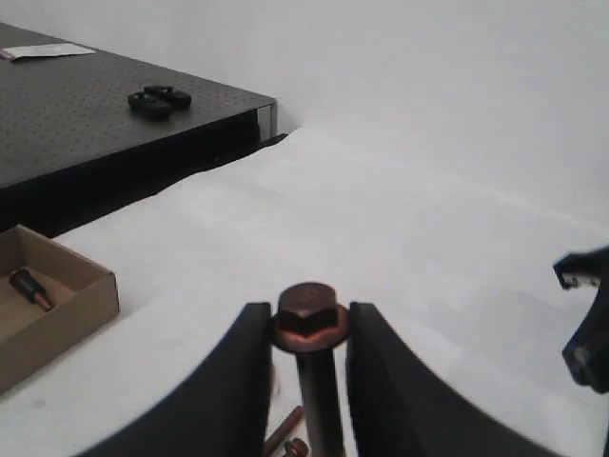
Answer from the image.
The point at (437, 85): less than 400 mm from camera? No.
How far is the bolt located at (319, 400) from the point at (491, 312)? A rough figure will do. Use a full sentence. The vector from the bolt located at (319, 400) to the point at (491, 312) has a length of 428 mm.
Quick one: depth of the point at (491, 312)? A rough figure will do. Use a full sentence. The point at (491, 312) lies at roughly 488 mm from the camera.
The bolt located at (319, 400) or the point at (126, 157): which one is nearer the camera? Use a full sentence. From the camera's viewpoint, the closer of the bolt located at (319, 400) and the point at (126, 157) is the bolt located at (319, 400).
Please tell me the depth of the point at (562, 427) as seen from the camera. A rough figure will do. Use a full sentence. The distance between the lens and the point at (562, 427) is 377 mm.
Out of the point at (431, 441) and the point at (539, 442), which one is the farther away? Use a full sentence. Comparing the point at (431, 441) with the point at (539, 442), the object at greater depth is the point at (539, 442).
